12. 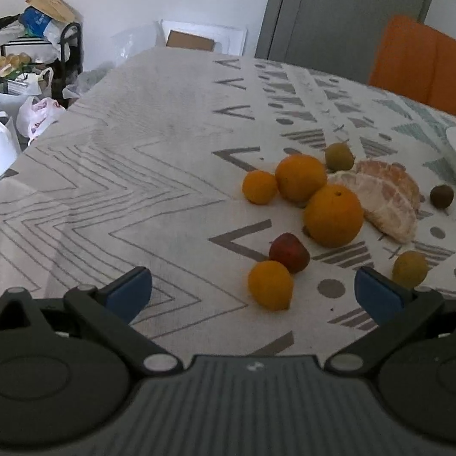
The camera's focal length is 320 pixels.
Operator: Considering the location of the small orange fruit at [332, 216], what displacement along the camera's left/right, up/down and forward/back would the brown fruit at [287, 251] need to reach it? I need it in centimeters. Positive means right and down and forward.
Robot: [+3.1, -1.8, +2.1]
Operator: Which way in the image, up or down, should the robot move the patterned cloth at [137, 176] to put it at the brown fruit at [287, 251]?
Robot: down
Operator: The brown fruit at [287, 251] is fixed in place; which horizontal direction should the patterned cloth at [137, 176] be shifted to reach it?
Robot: right
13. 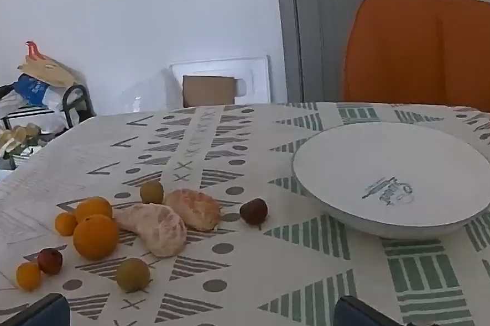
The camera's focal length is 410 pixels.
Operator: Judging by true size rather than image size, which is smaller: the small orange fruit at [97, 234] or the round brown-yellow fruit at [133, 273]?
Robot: round brown-yellow fruit
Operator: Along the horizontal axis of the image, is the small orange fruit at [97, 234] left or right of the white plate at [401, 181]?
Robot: left
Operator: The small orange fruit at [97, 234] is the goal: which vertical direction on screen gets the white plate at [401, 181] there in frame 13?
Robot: down
